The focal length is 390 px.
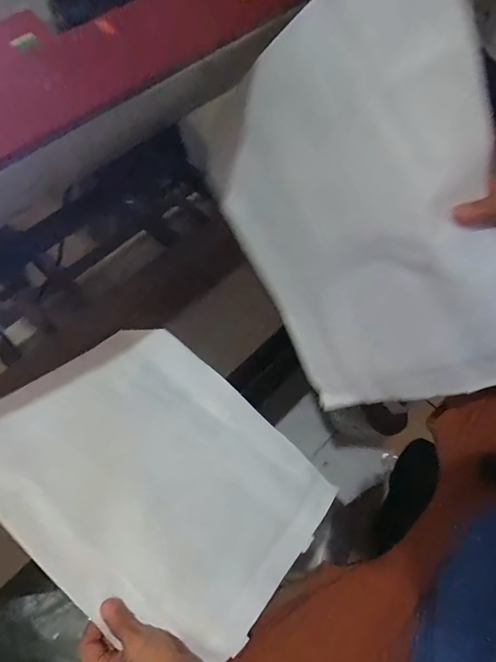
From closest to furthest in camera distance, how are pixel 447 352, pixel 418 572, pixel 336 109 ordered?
1. pixel 336 109
2. pixel 447 352
3. pixel 418 572

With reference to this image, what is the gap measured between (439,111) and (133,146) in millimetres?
642

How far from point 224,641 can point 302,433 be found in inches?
25.60

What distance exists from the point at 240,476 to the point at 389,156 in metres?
0.439

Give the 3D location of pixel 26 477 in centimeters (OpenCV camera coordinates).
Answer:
(-26.4, 17.9, 47.5)

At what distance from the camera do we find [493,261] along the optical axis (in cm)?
37.0

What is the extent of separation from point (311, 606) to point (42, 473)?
1.253ft

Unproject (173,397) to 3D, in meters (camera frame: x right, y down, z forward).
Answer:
(-0.108, 0.103, 0.580)

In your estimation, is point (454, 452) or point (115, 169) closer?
point (454, 452)

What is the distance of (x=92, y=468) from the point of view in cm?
51.2

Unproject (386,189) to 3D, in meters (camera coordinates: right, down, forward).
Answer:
(0.140, -0.139, 0.387)

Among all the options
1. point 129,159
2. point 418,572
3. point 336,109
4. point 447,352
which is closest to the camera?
point 336,109

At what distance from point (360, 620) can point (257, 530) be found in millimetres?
173

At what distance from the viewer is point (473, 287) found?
0.377 m

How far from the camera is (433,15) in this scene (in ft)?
0.995

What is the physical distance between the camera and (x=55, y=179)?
0.885 m

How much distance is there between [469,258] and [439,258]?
29mm

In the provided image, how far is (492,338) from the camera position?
1.281ft

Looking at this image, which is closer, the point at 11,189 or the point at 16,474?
the point at 16,474

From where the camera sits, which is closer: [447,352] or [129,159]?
[447,352]

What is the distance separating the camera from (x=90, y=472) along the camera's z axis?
0.508 meters

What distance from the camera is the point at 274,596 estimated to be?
47.1 cm

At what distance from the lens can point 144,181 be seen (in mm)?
884
